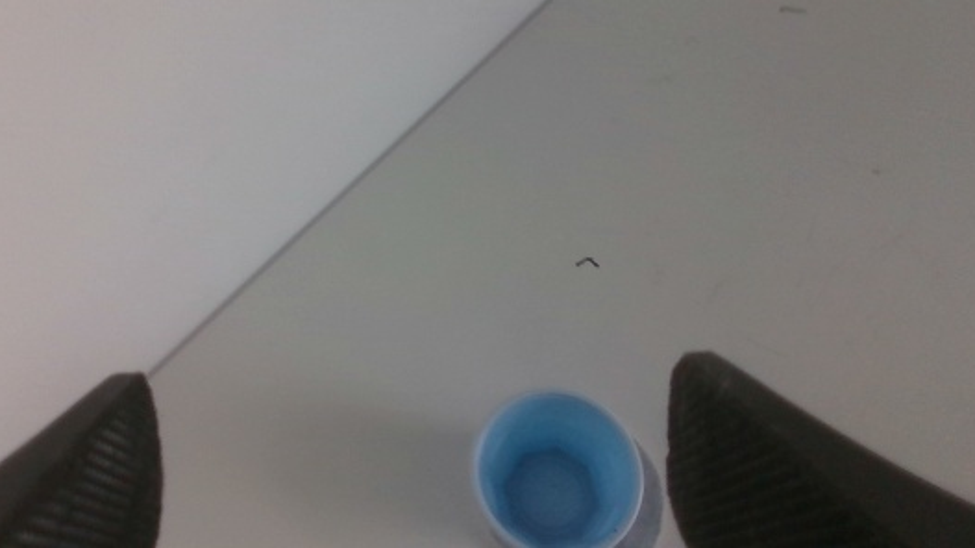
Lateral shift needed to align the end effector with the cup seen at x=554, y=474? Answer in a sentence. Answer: To be in line with the cup seen at x=554, y=474, the fingertips should slide 81 millimeters to the right.
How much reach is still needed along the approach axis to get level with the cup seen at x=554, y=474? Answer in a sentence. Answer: Looking down the gripper's axis, the fingertips are behind the cup seen at x=554, y=474 by 259 millimeters.
